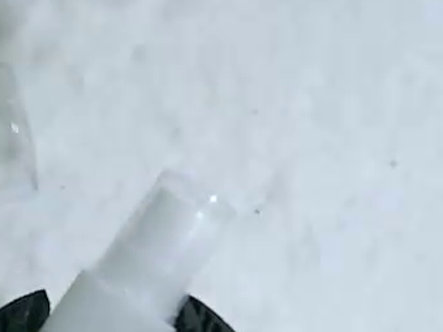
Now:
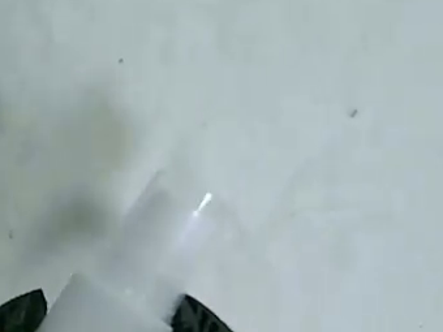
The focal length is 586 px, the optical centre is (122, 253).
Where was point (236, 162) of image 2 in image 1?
[313, 193]
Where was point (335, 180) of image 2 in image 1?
[375, 213]
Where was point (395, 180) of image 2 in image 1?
[414, 218]
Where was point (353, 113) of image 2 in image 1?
[392, 171]
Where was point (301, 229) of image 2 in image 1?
[349, 244]
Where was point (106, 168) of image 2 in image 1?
[228, 187]
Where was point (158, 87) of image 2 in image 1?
[270, 139]
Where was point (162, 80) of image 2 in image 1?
[273, 134]
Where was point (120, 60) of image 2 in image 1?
[249, 118]
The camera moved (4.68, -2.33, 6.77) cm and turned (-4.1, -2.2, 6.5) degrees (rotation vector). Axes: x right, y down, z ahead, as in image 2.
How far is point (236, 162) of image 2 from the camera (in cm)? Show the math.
In image 1: (313, 193)
Lens distortion: small
Without the rotation = (313, 193) rotated by (4.1, 2.2, -6.5) degrees = (330, 126)
Disparity in x = 330 - 236 = 94 px
Pixels from centre = 330 - 122 = 208 px
Depth = (focal length · move right - pixels from centre · move ahead) / disparity = (586 · 4.68 - 208 · 6.77) / 94 = (2742.48 - 1408.16) / 94 = 1334.32 / 94 = 14.2 cm
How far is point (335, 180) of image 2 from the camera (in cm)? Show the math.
In image 1: (375, 213)
Lens distortion: small
Without the rotation = (375, 213) rotated by (4.1, 2.2, -6.5) degrees = (396, 139)
Disparity in x = 396 - 335 = 61 px
Pixels from centre = 396 - 122 = 274 px
Depth = (focal length · move right - pixels from centre · move ahead) / disparity = (586 · 4.68 - 274 · 6.77) / 61 = (2742.48 - 1854.98) / 61 = 887.5 / 61 = 14.5 cm
